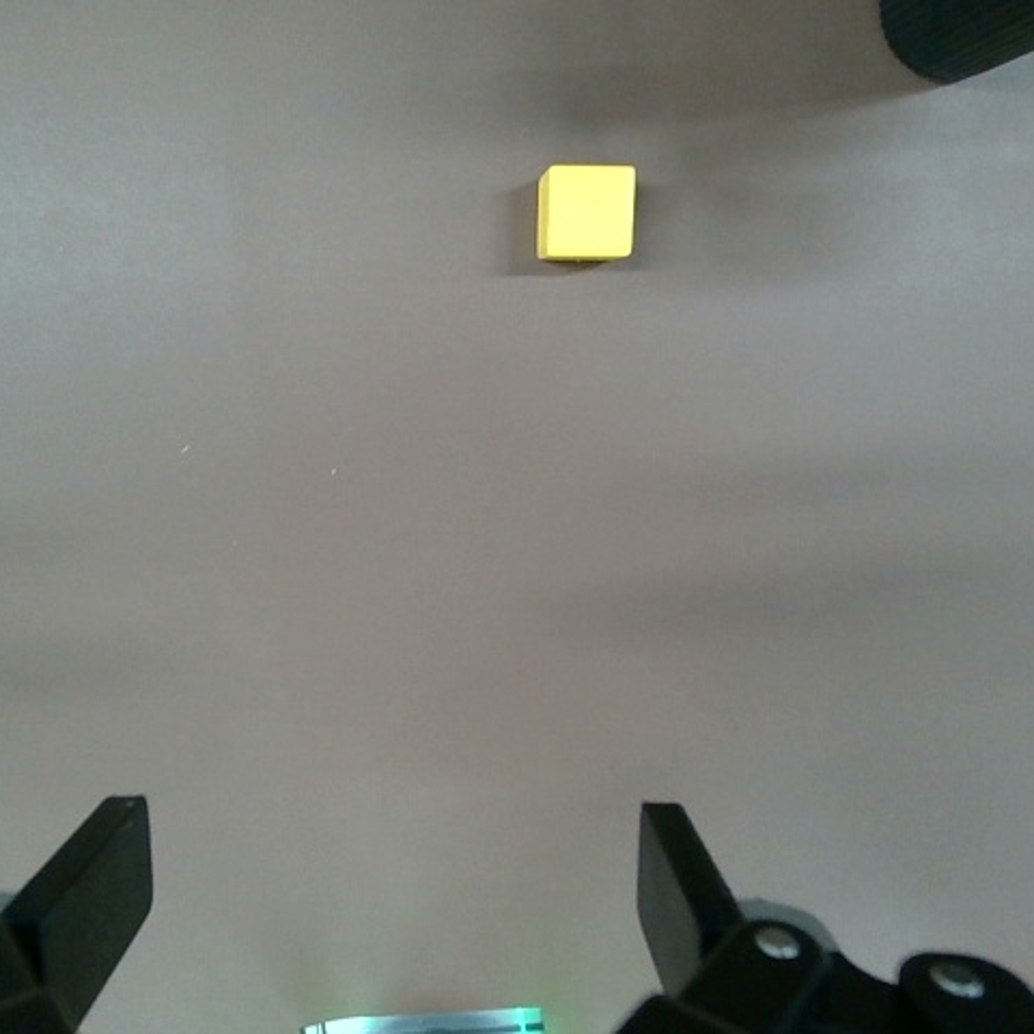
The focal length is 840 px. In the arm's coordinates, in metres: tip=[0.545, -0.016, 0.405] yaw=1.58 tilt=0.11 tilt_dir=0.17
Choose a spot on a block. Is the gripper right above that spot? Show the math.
Block: pixel (584, 199)
Spot straight below the gripper: (424, 476)
Offset right in the picture ≈ 0.095 m
Offset up in the picture ≈ 0.169 m
Picture right, in the arm's axes = (cos(yaw), sin(yaw)) = (cos(1.58), sin(1.58)) = (-0.009, 1.000)
Picture up, in the arm's axes = (-sin(yaw), cos(yaw)) = (-1.000, -0.009)
Move = offset right · picture right + offset up · picture up = 0.095 · (-0.009, 1.000) + 0.169 · (-1.000, -0.009) = (-0.170, 0.093) m
Target = tip + move = (0.545, -0.016) + (-0.170, 0.093) = (0.375, 0.077) m
Distance to move = √((-0.170)² + 0.093²) = 0.194 m
Lined up (within 0.02 m)? 0.194 ≥ 0.02, so no
